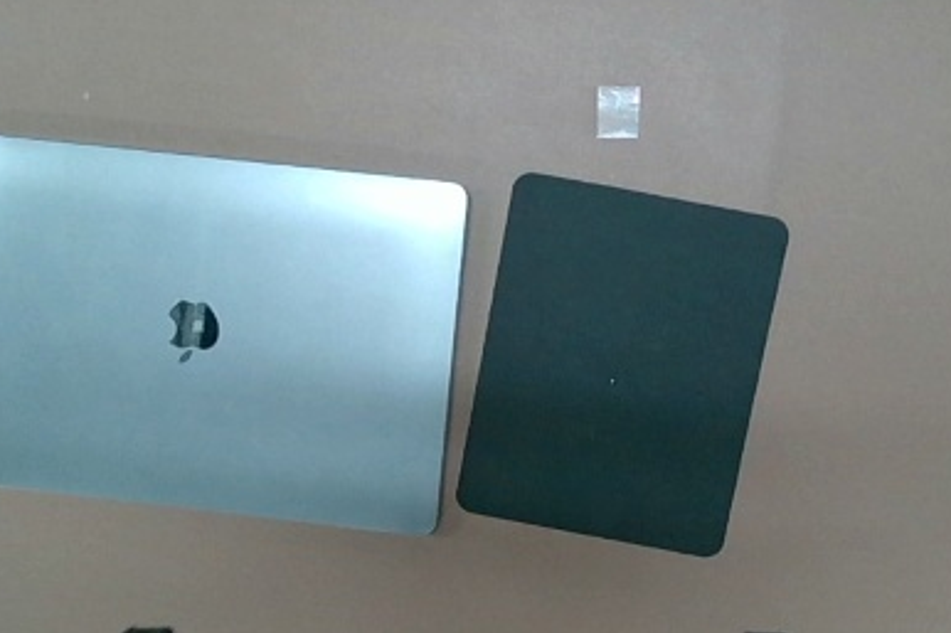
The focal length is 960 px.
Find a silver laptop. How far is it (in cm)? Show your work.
Pixel: (186, 331)
Edge pixels: (182, 502), (216, 159)
Apparent span = √((216 - 182)² + (502 - 159)²) = 345 px
Actual span ≈ 20.6 cm
Distance = focal length · actual span / apparent span = 960 · 20.6 / 345 = 57.3 cm
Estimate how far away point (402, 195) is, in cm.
54.9
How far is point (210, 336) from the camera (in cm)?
56.0
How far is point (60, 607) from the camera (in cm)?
59.1
